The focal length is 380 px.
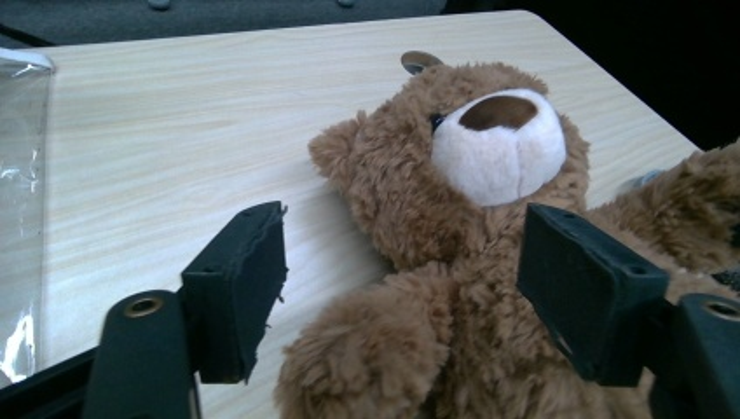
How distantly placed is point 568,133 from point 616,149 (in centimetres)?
23.6

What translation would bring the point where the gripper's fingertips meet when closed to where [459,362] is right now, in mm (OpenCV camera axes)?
(29, 57, 47)

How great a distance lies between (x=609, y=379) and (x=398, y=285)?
0.351ft

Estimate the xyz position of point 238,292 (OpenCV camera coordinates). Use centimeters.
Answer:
(-2.4, 1.5, 7.0)

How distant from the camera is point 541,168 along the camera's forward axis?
17.8 cm

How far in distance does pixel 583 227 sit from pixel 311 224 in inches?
7.43

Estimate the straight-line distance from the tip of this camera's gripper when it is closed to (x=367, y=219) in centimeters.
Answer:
9.8

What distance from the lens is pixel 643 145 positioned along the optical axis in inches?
15.53

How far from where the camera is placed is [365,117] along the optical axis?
0.813 ft

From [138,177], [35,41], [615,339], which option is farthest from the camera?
[35,41]

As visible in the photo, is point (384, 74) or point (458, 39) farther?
point (458, 39)

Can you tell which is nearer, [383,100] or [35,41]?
[383,100]

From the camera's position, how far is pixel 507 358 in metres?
0.146

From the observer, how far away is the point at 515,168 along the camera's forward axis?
17.6 cm

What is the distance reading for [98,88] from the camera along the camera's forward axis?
283 millimetres

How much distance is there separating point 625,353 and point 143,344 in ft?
0.275

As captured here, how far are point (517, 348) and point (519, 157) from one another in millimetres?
84

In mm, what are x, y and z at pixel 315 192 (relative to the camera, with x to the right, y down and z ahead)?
(-39, -12, 268)

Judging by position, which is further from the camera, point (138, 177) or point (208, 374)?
point (138, 177)

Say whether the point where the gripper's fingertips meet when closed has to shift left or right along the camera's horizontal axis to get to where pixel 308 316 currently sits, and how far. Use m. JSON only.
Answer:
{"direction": "left", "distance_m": 0.045}

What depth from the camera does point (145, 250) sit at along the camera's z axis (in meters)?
0.219

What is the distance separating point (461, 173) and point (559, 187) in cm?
5.0

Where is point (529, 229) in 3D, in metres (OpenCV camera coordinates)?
(0.042, 0.005, 0.100)

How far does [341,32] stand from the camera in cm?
39.6

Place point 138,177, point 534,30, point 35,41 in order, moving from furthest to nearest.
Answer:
point 35,41
point 534,30
point 138,177

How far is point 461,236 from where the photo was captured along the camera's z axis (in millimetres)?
184

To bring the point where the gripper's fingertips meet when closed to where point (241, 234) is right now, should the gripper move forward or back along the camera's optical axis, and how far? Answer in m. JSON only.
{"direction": "back", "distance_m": 0.031}
